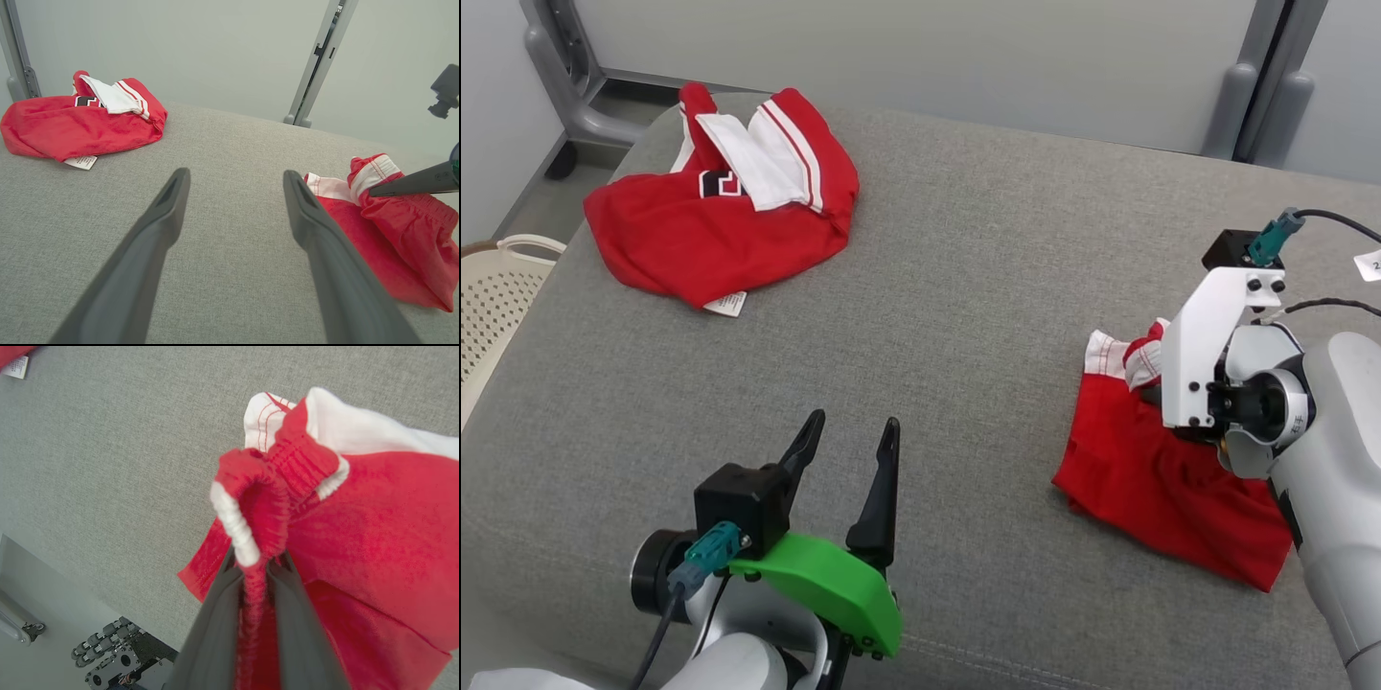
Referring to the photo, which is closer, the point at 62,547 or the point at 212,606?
the point at 212,606

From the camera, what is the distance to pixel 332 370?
157 millimetres

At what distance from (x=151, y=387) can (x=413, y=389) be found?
202 mm

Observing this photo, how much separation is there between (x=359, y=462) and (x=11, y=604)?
1185mm

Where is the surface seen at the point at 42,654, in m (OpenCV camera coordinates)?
(-0.632, 0.460, 0.810)

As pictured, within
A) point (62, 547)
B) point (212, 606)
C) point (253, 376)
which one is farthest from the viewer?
point (62, 547)

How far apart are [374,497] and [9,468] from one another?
1.305ft

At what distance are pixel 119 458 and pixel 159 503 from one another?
2.38 inches

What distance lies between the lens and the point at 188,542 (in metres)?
0.206

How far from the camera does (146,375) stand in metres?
0.212

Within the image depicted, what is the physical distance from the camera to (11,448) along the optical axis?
29.3 cm

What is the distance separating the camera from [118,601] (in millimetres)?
256

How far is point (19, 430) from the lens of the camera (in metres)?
0.284

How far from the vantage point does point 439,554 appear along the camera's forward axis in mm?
133

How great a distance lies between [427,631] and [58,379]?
39.3 centimetres

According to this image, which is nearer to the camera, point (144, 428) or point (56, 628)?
point (144, 428)

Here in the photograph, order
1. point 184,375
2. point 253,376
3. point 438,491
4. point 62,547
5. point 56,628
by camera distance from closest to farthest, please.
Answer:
point 438,491
point 253,376
point 184,375
point 62,547
point 56,628

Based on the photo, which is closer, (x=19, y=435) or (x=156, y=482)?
(x=156, y=482)

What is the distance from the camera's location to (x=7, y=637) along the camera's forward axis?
31.19 inches

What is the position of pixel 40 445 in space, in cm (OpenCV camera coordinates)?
(-21.0, -8.1, 27.0)

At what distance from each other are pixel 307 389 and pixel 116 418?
0.174m

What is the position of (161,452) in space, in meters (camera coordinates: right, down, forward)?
(-0.058, -0.057, 0.209)

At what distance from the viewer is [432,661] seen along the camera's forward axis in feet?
0.450
